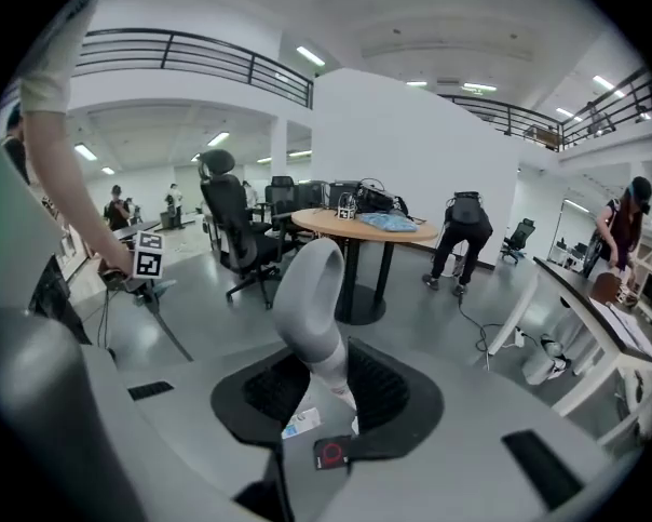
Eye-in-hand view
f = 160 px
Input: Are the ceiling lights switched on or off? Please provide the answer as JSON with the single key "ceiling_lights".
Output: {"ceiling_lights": "on"}
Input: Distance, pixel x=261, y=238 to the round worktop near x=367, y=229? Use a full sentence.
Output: Pixel x=261, y=238 and the round worktop near x=367, y=229 sit about 110.5cm from each other.
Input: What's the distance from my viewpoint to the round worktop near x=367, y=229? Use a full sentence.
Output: Along the camera's viewing axis, the round worktop near x=367, y=229 is 76.7cm out.
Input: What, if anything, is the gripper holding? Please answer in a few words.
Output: Nothing is clearly held.
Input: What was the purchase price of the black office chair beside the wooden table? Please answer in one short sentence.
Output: The price of the chair cannot be determined from the photo.
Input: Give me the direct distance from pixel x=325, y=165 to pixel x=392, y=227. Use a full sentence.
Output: The distance of pixel x=325, y=165 from pixel x=392, y=227 is about 327.0cm.
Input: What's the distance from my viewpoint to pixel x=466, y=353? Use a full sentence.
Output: Judging by eye, pixel x=466, y=353 is 86.3cm from the camera.
